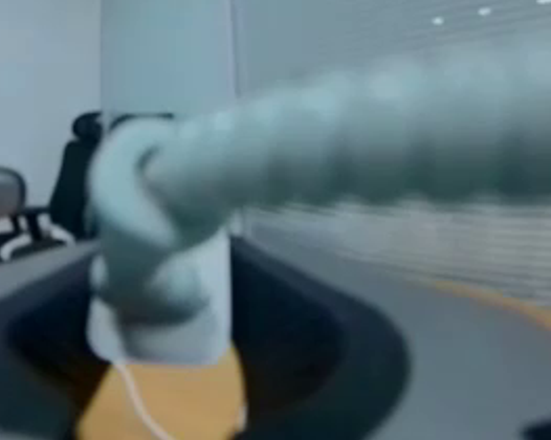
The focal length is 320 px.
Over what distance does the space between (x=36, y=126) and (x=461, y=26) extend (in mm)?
2019

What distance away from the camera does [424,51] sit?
25.81 inches

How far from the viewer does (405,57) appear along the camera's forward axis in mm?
679

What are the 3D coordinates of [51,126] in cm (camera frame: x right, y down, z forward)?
(-133.0, -47.1, 152.9)

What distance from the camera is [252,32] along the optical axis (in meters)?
0.878

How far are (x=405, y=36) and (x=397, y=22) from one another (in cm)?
4.1

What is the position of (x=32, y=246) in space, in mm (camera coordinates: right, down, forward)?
(-914, 179, 1056)

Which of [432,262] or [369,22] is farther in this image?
[432,262]

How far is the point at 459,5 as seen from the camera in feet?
1.883

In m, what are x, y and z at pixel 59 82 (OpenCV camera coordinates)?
(-1.291, -0.751, 1.476)

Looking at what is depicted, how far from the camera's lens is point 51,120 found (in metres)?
1.516

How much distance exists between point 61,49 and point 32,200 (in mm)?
982

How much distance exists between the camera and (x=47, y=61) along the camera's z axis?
4.511 ft

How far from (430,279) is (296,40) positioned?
2.322 ft

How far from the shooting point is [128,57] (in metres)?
1.305

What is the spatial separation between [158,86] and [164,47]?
0.604 ft

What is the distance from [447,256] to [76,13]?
219.5 centimetres

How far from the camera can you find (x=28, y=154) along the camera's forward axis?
4.834 ft

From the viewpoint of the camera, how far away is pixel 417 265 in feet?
2.704
